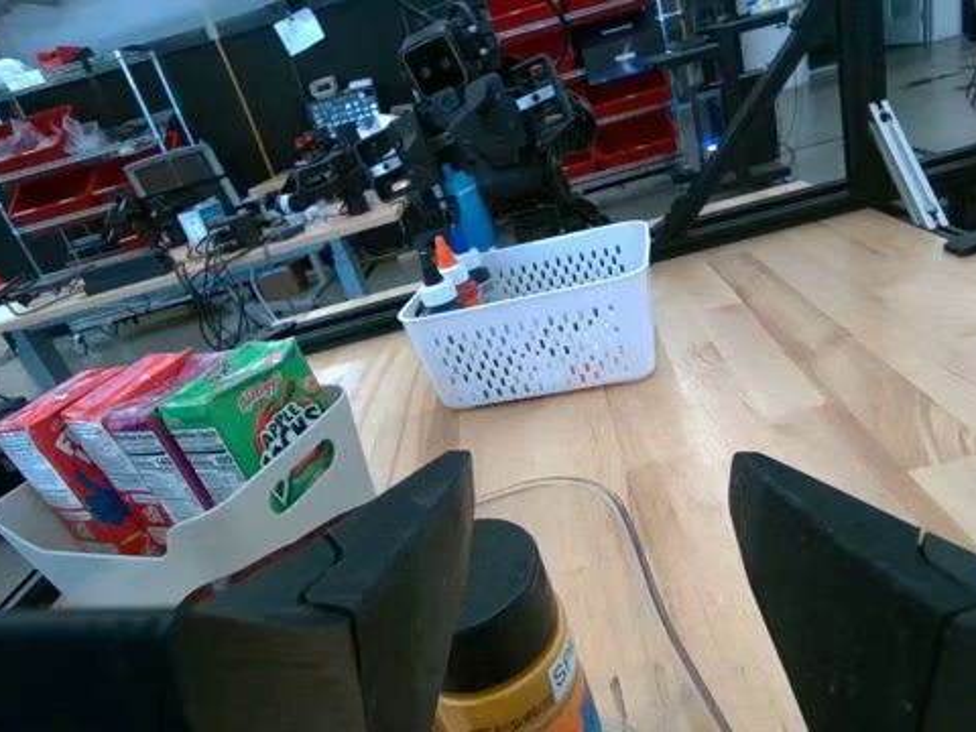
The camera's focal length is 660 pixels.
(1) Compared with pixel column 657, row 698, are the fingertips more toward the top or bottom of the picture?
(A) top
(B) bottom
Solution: (A)
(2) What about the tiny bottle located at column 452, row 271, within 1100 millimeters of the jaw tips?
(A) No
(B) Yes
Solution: (B)
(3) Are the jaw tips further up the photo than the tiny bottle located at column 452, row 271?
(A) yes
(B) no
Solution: (B)
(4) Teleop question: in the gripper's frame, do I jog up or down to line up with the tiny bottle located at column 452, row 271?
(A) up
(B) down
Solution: (B)
